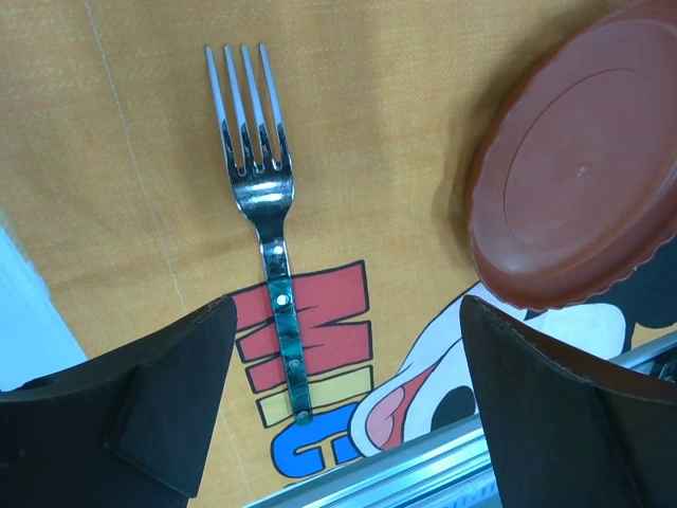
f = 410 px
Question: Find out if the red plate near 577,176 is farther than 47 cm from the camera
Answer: No

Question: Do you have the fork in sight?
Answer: Yes

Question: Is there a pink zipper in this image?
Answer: No

